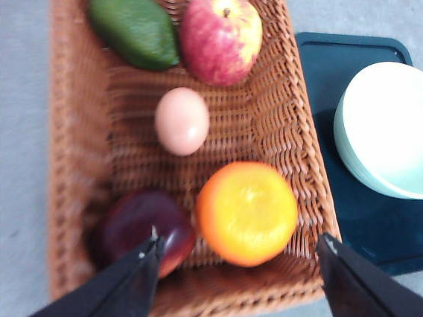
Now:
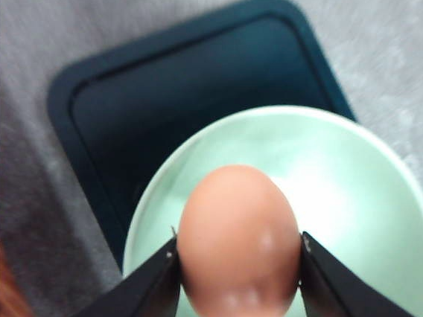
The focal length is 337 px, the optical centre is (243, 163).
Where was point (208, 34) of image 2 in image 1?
[364, 47]
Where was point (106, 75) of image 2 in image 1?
[317, 45]
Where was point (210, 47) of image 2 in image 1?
[363, 52]
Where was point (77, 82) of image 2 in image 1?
[305, 43]
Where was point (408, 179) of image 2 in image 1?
out of view
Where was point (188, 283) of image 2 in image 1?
on the gripper
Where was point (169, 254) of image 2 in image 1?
on the gripper
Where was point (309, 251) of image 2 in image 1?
on the gripper
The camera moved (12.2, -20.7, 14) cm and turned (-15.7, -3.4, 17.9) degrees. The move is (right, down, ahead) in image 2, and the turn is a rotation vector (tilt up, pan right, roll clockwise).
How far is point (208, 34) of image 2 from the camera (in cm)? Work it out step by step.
Same point in image 1: (364, 47)
Lens distortion: small
Without the rotation = (364, 47) rotated by (15.7, 3.4, -17.9) degrees = (343, -117)
Shift in y = -117 − 34 = -151 px
Pixels from centre = -117 − 163 = -280 px
Depth = (focal length × move down − pixels from centre × move ahead) / shift = (337 × (-20.7) − (-280) × 14) / (-151) = (-6975.9 − (-3920)) / (-151) = -3055.9 / (-151) = 20.2 cm
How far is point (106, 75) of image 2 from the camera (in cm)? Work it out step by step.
Same point in image 1: (317, 45)
Lens distortion: small
Without the rotation = (317, 45) rotated by (15.7, 3.4, -17.9) degrees = (289, -99)
Shift in x = 289 − 106 = 183 px
Pixels from centre = 289 − 243 = 46 px
Depth = (focal length × move right − pixels from centre × move ahead) / shift = (337 × 12.2 − 46 × 14) / 183 = (4111.4 − 644) / 183 = 3467.4 / 183 = 18.9 cm
